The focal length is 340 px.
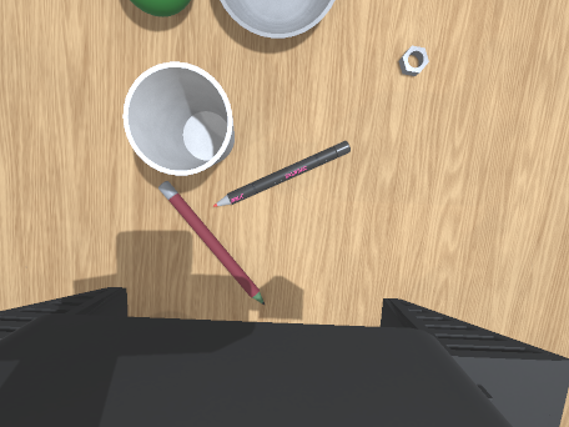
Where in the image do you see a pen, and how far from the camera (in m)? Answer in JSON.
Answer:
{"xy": [210, 240], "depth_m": 0.302}

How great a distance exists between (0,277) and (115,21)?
250mm

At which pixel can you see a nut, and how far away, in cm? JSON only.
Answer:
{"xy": [421, 58], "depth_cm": 29.4}

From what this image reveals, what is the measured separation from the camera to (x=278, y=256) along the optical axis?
0.316 meters

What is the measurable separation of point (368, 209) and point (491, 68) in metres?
0.156

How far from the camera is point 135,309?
319 millimetres

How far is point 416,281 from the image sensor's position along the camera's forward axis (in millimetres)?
320

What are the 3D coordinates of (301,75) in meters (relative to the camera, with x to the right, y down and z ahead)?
(0.014, -0.115, 0.300)

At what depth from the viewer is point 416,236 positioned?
31.6 cm

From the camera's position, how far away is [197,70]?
0.697 ft

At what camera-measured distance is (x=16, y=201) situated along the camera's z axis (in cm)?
30.7

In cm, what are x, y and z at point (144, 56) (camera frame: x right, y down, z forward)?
(-11.7, -12.9, 29.6)

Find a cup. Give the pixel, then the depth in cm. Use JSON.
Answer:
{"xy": [179, 119], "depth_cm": 28.3}

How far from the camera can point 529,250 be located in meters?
0.319

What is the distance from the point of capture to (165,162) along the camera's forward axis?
231mm
